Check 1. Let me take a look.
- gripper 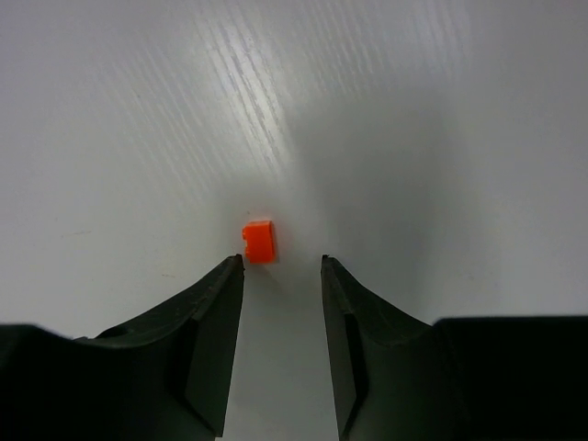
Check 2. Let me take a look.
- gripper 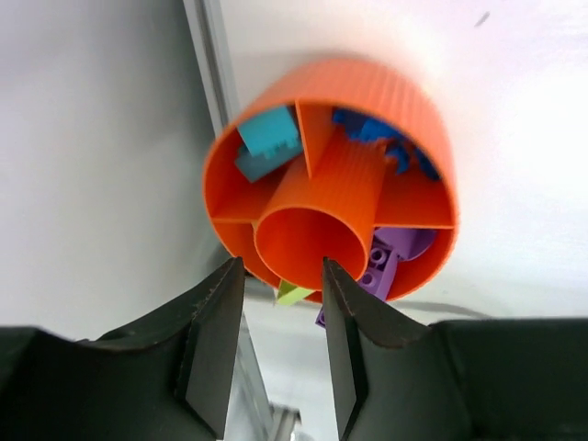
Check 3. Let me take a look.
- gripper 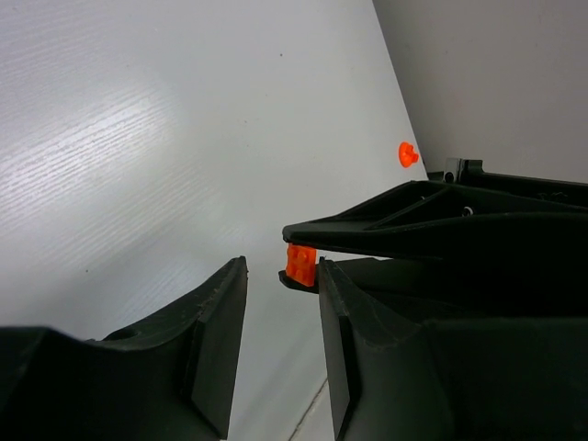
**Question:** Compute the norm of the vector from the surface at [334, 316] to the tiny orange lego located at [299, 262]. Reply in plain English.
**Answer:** The Euclidean distance from the surface at [334, 316] to the tiny orange lego located at [299, 262] measures 6.6 cm.

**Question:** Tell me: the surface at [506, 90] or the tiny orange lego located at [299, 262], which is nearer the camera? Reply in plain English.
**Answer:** Weighing the surface at [506, 90] against the tiny orange lego located at [299, 262] for camera distance, the nearer is the tiny orange lego located at [299, 262].

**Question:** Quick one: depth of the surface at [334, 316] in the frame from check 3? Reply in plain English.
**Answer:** The distance between the lens and the surface at [334, 316] in the frame from check 3 is 9.1 cm.

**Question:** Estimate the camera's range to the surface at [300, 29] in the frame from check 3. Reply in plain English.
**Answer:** Relative to the camera, the surface at [300, 29] in the frame from check 3 sits at a depth of 46.3 cm.

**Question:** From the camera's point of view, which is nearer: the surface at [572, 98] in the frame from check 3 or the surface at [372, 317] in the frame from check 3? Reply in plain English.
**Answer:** Of the surface at [572, 98] in the frame from check 3 and the surface at [372, 317] in the frame from check 3, the camera is closer to the surface at [372, 317] in the frame from check 3.

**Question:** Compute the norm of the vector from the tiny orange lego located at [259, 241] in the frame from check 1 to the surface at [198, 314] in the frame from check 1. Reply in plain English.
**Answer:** The tiny orange lego located at [259, 241] in the frame from check 1 and the surface at [198, 314] in the frame from check 1 sit about 6.3 cm from each other.

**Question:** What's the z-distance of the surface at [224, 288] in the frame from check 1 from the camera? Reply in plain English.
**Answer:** The camera sees the surface at [224, 288] in the frame from check 1 at a depth of 11.4 cm.

